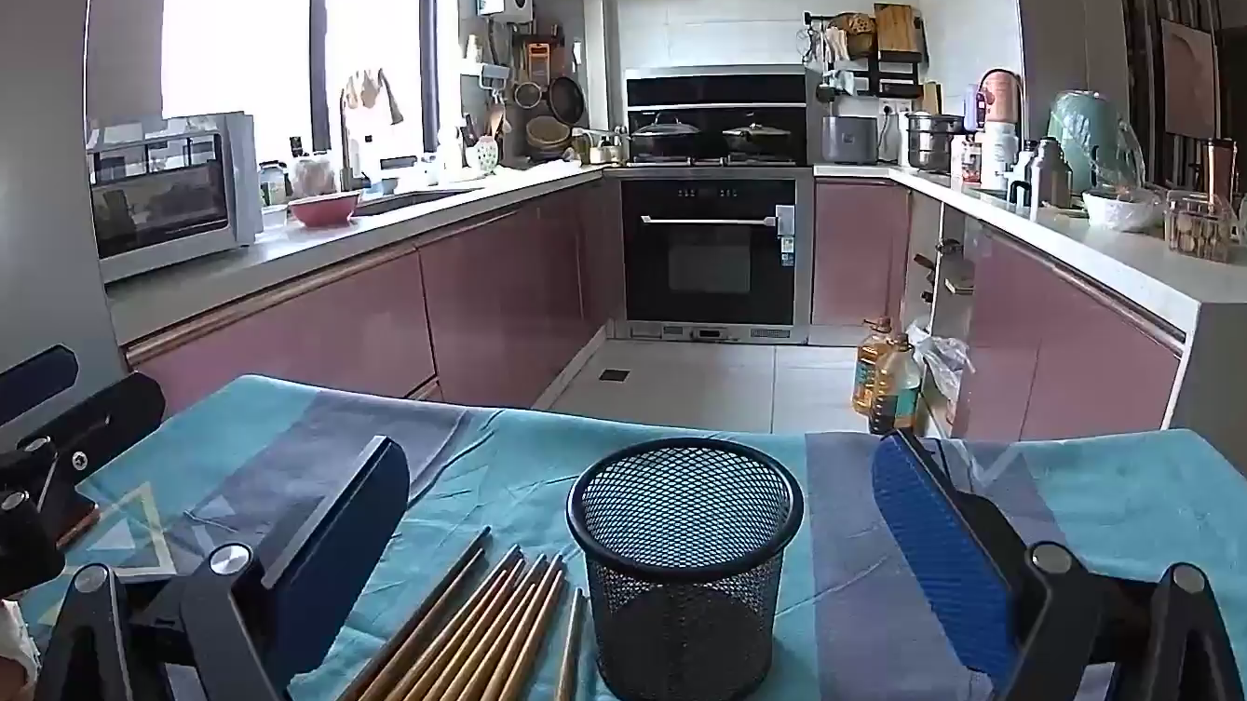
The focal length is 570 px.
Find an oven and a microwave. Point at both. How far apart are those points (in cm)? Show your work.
Oven: pixel (718, 262), depth ≈ 244.2 cm
Microwave: pixel (175, 186), depth ≈ 70.2 cm
Gap in the image plane ≈ 110.5 cm
Depth gap = 244.2 - 70.2 = 174.0 cm
Total distance = √(gap in the image plane² + depth gap²) = √(110.5² + 174.0²) = 206.1 cm
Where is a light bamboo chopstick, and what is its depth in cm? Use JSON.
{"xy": [475, 698], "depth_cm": 19.4}
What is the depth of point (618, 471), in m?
0.23
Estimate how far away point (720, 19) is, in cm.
267.2
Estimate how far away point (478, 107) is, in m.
2.40
